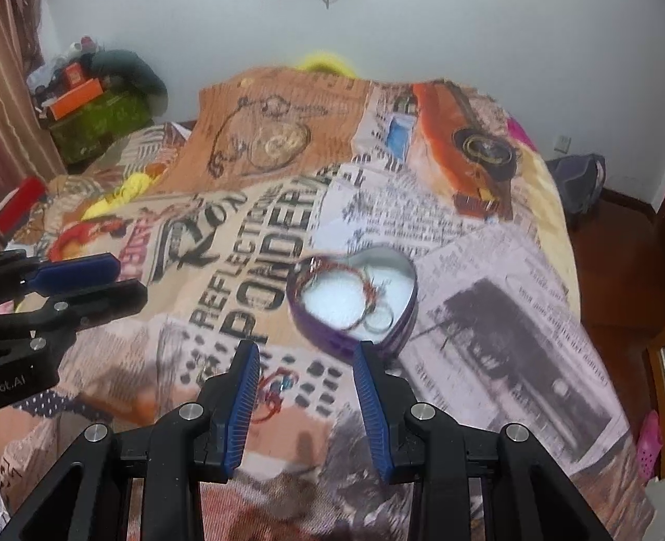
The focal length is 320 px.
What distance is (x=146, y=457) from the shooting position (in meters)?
0.058

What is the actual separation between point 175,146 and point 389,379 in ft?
3.587

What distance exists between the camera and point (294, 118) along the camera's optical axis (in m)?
0.601

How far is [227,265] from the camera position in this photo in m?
0.288

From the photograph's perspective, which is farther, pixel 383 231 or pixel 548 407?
pixel 383 231

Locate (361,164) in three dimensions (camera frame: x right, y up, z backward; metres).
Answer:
(0.045, 0.157, -0.460)

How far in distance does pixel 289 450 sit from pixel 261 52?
5.051 ft

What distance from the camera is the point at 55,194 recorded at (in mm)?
724

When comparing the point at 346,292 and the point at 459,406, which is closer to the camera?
the point at 459,406

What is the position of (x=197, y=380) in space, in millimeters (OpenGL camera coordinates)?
(-96, -79, -207)

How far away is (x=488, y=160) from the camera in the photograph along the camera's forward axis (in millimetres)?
555

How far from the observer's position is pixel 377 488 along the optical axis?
0.450 ft

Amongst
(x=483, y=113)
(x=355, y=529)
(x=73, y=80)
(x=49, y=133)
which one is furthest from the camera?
(x=49, y=133)

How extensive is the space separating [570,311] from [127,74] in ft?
5.939

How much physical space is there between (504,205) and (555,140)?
121.4 centimetres

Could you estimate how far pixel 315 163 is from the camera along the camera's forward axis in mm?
515

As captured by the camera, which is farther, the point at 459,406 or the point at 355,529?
the point at 459,406

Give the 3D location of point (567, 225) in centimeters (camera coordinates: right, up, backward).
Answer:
(102.3, 19.0, -110.8)

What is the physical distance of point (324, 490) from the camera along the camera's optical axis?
14.1 cm

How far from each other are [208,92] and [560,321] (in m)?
0.791

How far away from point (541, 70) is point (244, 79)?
127.2 centimetres

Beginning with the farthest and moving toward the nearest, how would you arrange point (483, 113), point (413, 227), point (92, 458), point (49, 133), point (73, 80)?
point (49, 133), point (73, 80), point (483, 113), point (413, 227), point (92, 458)

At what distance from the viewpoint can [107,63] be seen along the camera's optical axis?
1.009 metres
